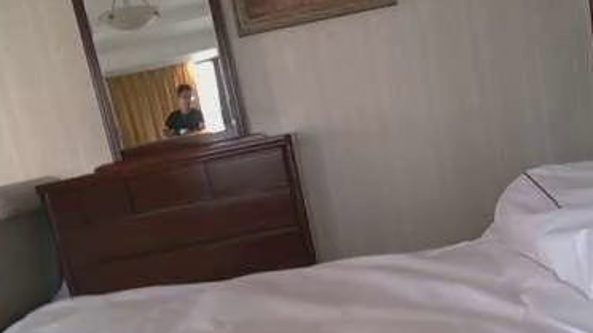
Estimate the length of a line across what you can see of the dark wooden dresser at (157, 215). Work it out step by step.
Physical size ≈ 113.7 cm
Endpoints: (55, 233), (302, 192)
Size in pixels = √((302 − 55)² + (233 − 192)²) = 250 px
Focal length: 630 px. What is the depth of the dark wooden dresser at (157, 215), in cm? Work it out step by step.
Distance from the camera = focal length × physical size / size in pixels = 630 × 113.7 / 250 = 286.5 cm
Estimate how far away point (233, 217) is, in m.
2.816
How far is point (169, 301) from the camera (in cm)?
123.9
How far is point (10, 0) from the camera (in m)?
3.038
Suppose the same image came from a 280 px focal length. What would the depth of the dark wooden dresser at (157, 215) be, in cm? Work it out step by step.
Distance from the camera = focal length × physical size / size in pixels = 280 × 113.7 / 250 = 127.3 cm
